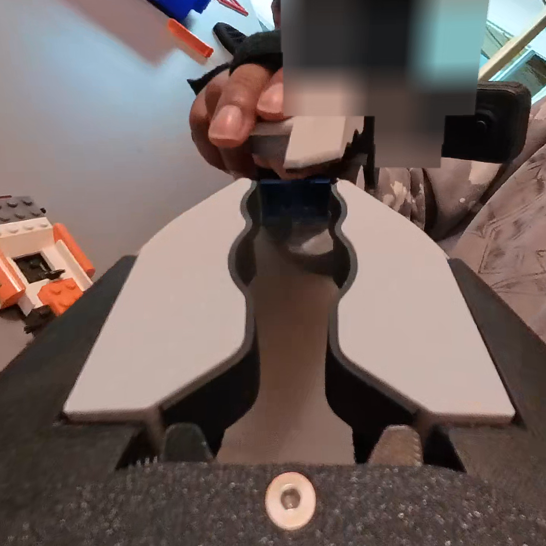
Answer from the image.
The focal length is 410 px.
1. Depth to the spot at pixel [492, 214], please. Reply in plain English.
The depth is 40.9 centimetres.
2. Estimate depth: the spot at pixel [526, 264]. Reply in plain English.
The spot at pixel [526, 264] sits about 36.2 centimetres away.
3. Need depth of the spot at pixel [163, 185] from the camera. Reply in plain English.
The camera is 34.5 centimetres from the spot at pixel [163, 185].
4. Looking at this photo, what's the depth of the spot at pixel [39, 60]? Reply in plain English.
The camera is 33.7 centimetres from the spot at pixel [39, 60].
5. Does the spot at pixel [69, 434] sit beyond the 10 centimetres mark from the camera? (yes/no)
no
6. How far away from the viewer does the spot at pixel [375, 359] sit? Reply in plain English.
Depth: 7.3 centimetres.
7. Give the depth of the spot at pixel [50, 193] relative to the camera. Reply in plain English.
Somewhere near 26.6 centimetres.
